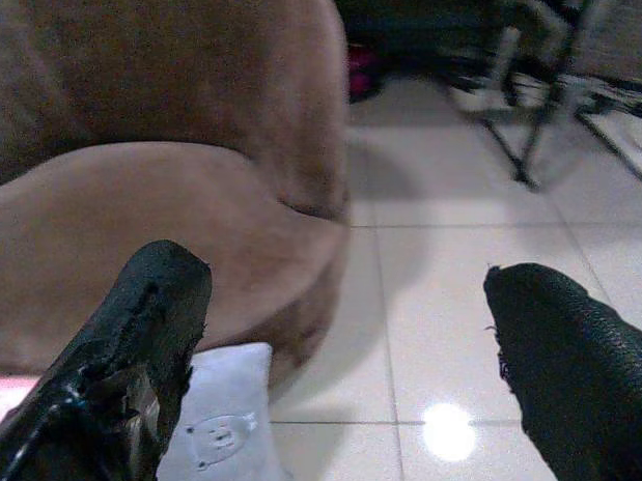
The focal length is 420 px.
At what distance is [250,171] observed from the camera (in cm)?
80.0

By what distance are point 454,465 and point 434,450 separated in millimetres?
42

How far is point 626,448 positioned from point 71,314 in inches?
25.59

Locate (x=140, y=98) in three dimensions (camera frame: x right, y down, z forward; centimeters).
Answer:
(-35.8, -28.1, 82.6)

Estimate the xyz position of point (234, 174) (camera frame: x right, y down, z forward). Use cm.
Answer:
(-16.2, -12.4, 79.1)

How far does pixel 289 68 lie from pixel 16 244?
1.641ft

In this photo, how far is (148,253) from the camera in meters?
0.09

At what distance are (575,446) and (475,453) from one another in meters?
0.84

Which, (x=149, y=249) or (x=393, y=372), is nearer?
(x=149, y=249)

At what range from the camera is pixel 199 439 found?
0.51m

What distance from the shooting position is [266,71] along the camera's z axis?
65.9cm

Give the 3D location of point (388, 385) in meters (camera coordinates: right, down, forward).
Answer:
(0.142, 0.304, 0.888)

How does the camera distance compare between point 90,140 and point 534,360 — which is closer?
point 534,360

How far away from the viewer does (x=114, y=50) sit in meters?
0.78

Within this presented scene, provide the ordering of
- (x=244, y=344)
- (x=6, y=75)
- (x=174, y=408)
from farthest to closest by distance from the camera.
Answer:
(x=6, y=75)
(x=244, y=344)
(x=174, y=408)

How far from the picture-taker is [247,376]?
21.08 inches

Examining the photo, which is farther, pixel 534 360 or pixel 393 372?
pixel 393 372

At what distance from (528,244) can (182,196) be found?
3.003ft

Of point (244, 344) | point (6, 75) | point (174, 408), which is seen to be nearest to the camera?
point (174, 408)

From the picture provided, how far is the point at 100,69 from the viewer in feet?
2.61

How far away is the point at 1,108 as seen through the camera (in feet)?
2.53

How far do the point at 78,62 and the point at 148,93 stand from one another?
13.6 centimetres

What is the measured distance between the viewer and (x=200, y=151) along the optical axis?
2.762 ft
